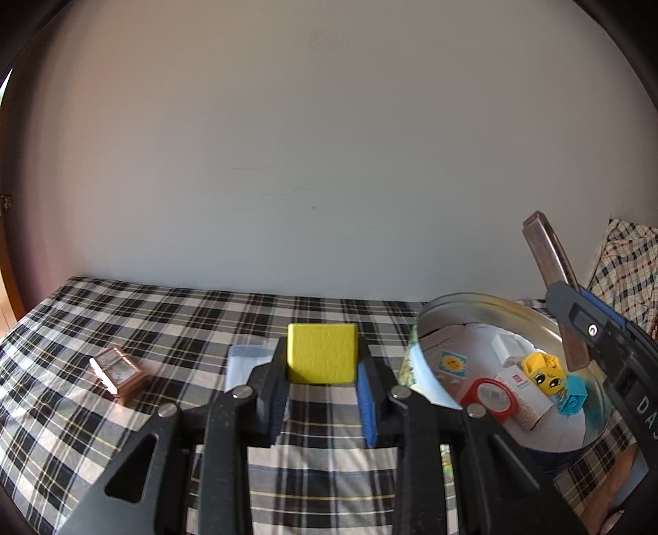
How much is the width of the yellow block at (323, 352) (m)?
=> 0.027
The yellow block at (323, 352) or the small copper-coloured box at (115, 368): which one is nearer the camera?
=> yellow block
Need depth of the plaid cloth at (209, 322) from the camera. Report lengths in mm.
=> 299
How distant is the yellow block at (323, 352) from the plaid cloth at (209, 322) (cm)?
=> 25.2
